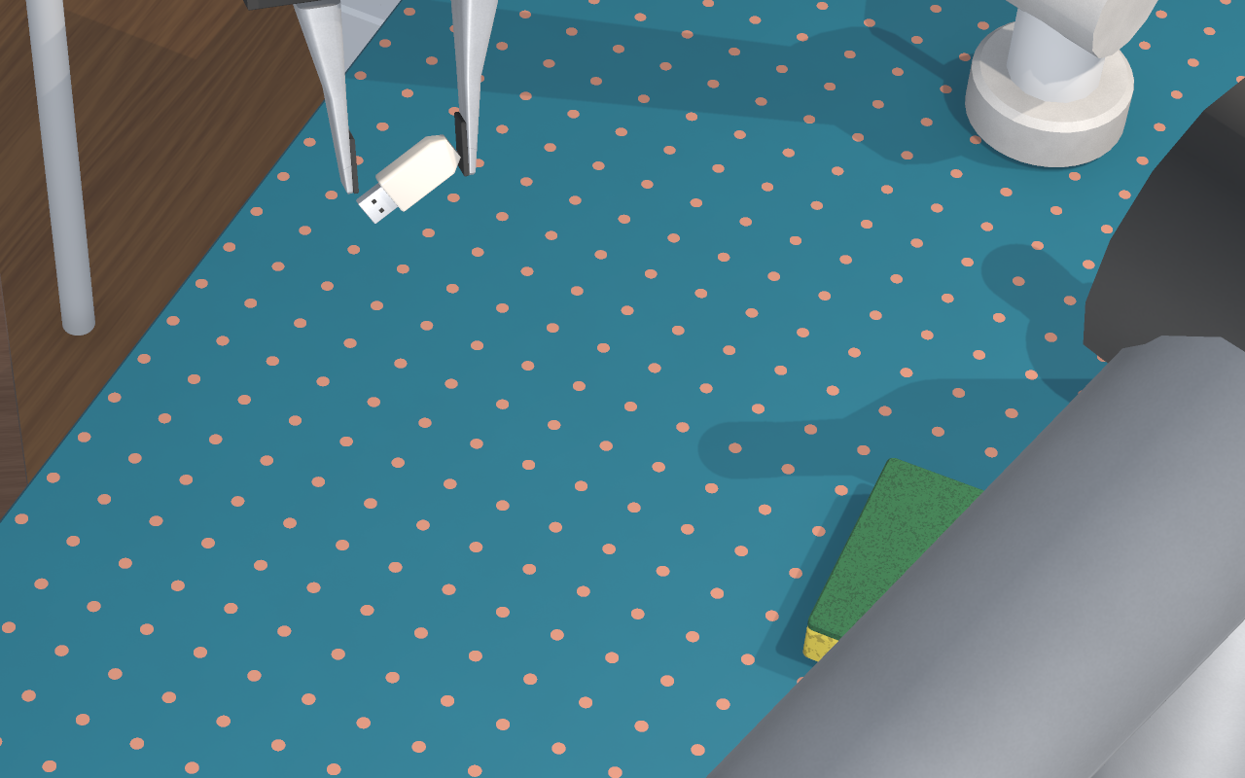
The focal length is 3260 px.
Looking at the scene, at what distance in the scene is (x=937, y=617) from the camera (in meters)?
0.70

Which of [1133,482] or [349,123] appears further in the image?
[349,123]

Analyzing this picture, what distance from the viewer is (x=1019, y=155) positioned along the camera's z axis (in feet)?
5.86

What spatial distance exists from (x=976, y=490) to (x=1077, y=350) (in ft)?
0.46

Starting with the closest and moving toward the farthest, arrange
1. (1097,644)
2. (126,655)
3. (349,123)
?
(1097,644) < (126,655) < (349,123)

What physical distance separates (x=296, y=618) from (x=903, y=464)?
1.010 feet

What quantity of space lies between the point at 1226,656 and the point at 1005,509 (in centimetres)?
10.5

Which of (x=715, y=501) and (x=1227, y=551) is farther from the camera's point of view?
(x=715, y=501)

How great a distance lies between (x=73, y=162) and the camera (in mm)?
2645

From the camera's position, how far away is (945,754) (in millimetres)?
691

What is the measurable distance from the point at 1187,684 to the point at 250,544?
85.8cm

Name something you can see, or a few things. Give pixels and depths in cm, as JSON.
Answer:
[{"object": "plug", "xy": [410, 177], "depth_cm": 131.1}]

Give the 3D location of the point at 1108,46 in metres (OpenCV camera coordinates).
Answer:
(0.258, -0.182, 1.731)

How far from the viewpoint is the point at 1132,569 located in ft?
2.27

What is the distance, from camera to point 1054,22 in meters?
1.72

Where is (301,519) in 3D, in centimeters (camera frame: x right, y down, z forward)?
(-15.8, 6.4, 160.7)

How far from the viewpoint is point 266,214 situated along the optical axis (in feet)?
5.70

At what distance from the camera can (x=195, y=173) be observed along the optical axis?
2.93 metres
